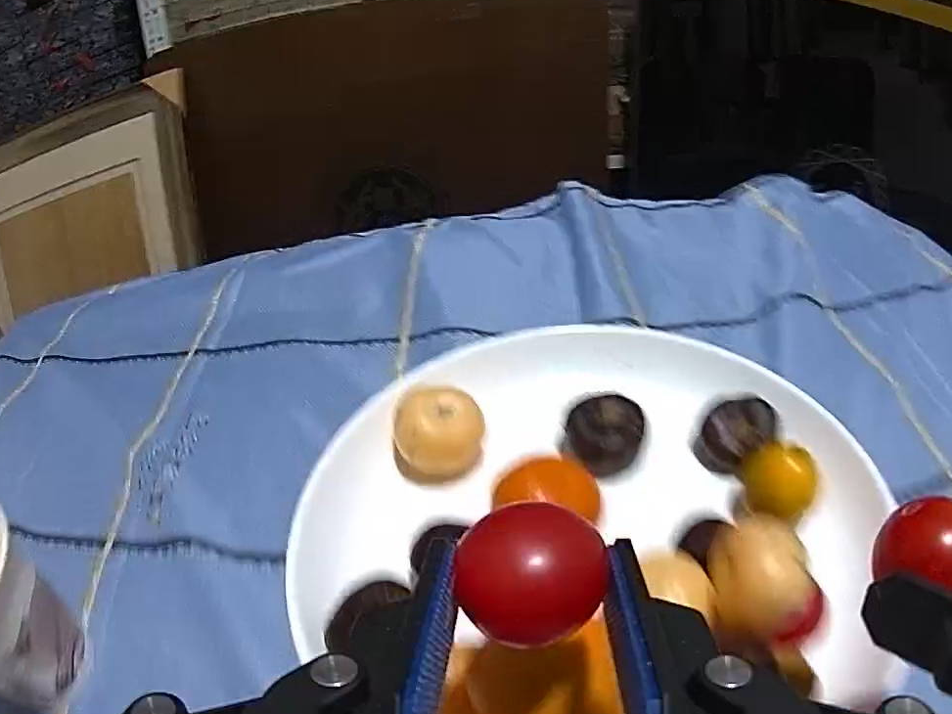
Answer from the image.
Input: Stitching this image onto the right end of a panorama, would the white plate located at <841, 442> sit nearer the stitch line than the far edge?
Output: no
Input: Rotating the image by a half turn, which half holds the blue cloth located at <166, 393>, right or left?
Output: right
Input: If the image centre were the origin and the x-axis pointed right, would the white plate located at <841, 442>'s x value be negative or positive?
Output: positive
